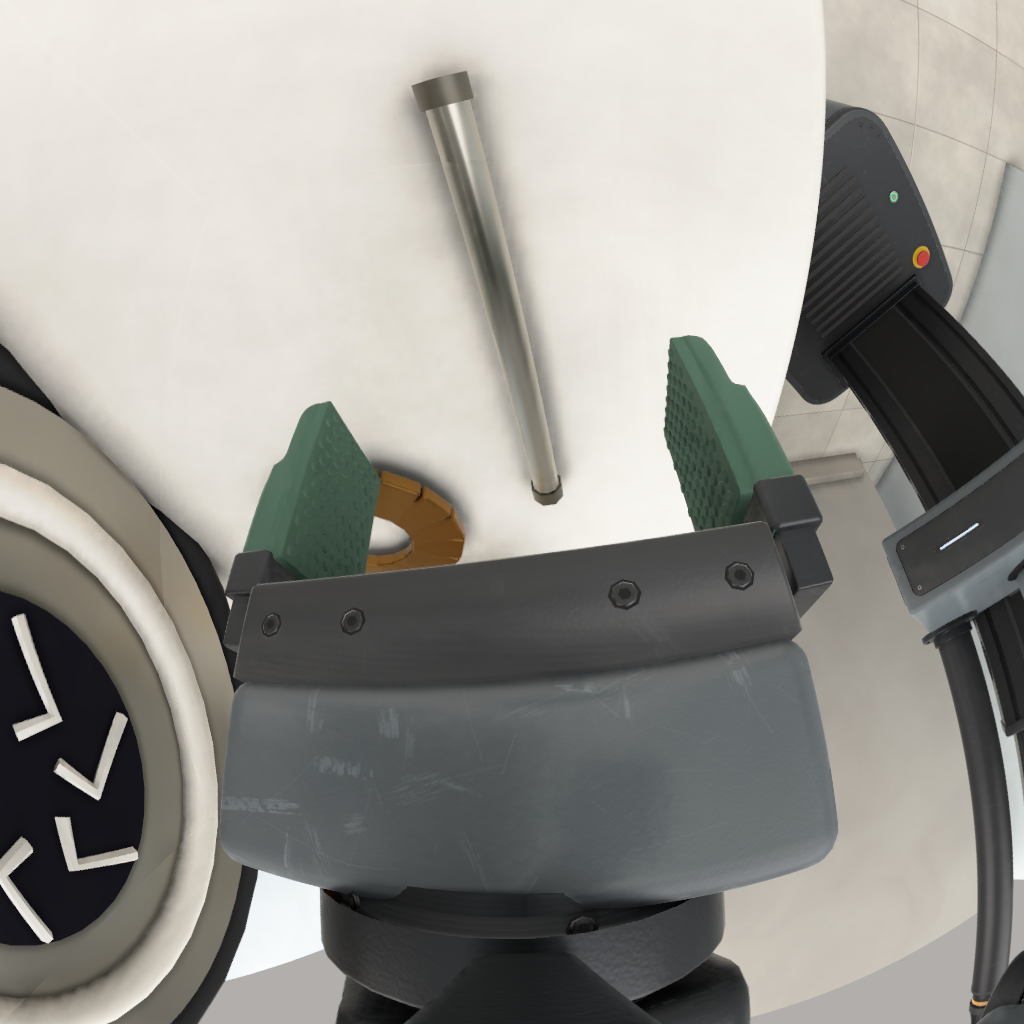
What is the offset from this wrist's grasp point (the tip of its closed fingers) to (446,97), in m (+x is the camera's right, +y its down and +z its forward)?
(-0.014, -0.070, -0.054)

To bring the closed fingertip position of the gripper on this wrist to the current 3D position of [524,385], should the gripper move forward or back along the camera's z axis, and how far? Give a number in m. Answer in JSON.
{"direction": "forward", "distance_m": 0.025}

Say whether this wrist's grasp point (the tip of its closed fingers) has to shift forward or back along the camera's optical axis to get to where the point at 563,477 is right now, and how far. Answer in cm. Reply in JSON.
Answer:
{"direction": "forward", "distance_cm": 8.8}

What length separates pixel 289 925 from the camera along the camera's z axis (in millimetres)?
973

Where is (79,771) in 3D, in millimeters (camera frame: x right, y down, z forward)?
(-209, 125, 117)

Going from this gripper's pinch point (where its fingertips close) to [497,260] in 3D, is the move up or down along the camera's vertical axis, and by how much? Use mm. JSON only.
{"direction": "up", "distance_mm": 44}

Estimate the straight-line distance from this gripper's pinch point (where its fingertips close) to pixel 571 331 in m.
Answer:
0.047

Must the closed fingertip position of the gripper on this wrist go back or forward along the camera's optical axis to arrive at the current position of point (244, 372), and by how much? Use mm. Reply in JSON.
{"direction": "forward", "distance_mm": 24}

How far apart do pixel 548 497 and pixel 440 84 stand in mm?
168

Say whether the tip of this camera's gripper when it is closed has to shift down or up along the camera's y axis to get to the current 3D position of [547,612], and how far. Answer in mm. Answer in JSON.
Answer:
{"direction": "down", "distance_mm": 43}

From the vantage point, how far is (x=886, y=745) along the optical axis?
2.620 feet

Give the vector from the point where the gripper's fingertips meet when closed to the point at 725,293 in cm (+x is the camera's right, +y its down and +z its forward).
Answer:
(7.8, -4.9, 0.5)

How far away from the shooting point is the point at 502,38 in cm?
6.8

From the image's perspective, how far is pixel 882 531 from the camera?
114.2 cm

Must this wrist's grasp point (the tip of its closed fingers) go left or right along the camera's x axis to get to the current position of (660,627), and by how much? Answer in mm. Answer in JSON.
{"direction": "right", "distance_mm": 23}

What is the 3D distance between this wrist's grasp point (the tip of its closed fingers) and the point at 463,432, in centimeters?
6.4

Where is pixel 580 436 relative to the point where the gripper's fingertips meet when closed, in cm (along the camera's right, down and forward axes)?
(3.2, -0.4, 6.5)

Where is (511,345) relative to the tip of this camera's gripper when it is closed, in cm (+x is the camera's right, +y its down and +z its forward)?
(0.2, -2.6, 1.1)
